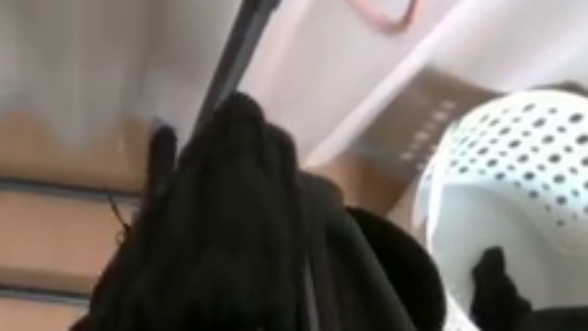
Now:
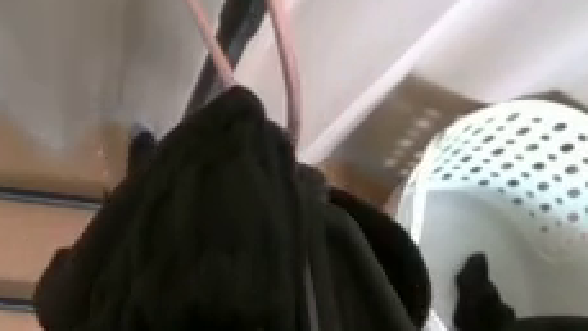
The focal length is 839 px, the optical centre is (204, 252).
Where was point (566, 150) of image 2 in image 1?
[581, 141]
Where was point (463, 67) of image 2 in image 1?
[478, 58]
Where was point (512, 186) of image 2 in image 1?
[528, 178]
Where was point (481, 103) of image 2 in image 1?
[497, 93]
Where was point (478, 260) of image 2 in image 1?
[495, 253]
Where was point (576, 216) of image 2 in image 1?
out of view
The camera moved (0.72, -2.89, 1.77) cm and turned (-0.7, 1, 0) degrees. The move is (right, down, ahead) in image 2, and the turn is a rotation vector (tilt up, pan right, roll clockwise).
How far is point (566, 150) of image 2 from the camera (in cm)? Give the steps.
In image 1: (581, 141)
Lens distortion: small
With the camera's turn undone = (581, 141) rotated by (0.7, -1, 0) degrees = (564, 131)
Disparity in y = 131 - 150 = -19 px
Pixels from centre = 131 - 252 = -121 px
Depth = (focal length * move down - pixels from centre * move ahead) / disparity = (839 * (-2.89) - (-121) * 1.77) / (-19) = (-2424.71 - (-214.17)) / (-19) = -2210.54 / (-19) = 116.3 cm
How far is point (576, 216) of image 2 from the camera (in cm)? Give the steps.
In image 1: out of view, so can't triangulate
Depth ~ 125.9 cm
